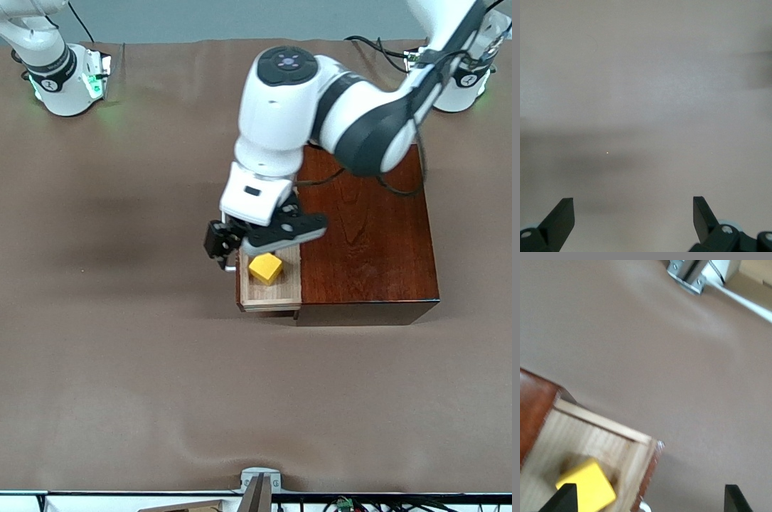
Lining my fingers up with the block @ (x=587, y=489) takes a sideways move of 8 centimeters left.
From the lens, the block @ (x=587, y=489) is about 28 centimeters away.
